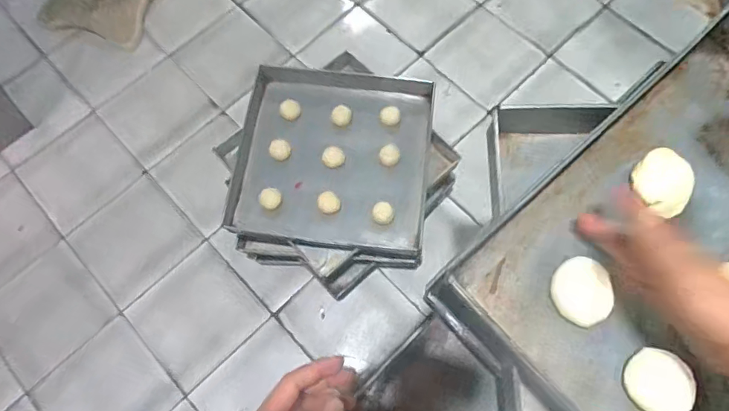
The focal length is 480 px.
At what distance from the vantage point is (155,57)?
152.1 centimetres

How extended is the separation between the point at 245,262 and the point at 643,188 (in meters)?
1.088

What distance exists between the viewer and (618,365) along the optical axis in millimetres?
441

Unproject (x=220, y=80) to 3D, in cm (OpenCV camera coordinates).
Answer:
(-46.1, -40.1, 152.9)

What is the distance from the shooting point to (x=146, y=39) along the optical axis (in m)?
1.539

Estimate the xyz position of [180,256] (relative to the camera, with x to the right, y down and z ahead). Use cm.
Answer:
(-53.0, 14.7, 137.4)

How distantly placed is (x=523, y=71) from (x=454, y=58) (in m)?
0.234

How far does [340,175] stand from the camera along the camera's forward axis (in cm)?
118.4

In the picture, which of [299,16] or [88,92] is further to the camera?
[299,16]

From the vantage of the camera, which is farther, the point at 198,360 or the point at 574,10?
the point at 574,10

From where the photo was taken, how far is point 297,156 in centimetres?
118.1

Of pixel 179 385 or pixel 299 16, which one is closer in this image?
pixel 179 385

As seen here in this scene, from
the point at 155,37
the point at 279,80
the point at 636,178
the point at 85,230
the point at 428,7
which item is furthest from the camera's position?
the point at 428,7

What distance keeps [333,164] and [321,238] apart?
18.6cm

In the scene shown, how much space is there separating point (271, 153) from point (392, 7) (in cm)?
84.2

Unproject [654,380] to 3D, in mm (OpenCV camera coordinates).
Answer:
(258, 156, 426)

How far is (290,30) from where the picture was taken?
1588 millimetres

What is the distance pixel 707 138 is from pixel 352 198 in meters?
0.761

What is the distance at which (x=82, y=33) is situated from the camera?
1.509 metres

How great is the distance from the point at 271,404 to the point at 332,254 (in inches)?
32.49

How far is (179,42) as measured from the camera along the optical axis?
1544mm

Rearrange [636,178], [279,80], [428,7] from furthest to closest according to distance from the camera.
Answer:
[428,7], [279,80], [636,178]

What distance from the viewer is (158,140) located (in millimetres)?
1461
